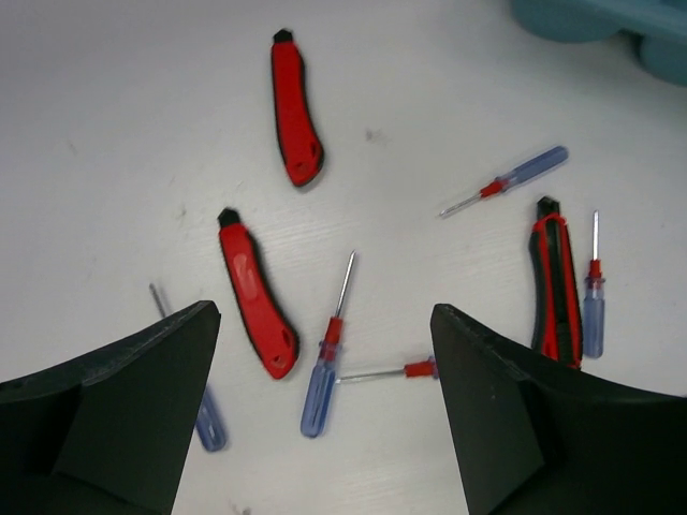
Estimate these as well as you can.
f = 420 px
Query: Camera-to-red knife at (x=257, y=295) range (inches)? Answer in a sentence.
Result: Relative to the camera, the red knife at (x=257, y=295) sits at a depth of 14.2 inches.
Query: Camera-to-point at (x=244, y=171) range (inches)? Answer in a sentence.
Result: Relative to the camera, the point at (x=244, y=171) sits at a depth of 15.4 inches.
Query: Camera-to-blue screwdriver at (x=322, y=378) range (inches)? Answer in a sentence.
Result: Relative to the camera, the blue screwdriver at (x=322, y=378) sits at a depth of 13.9 inches.
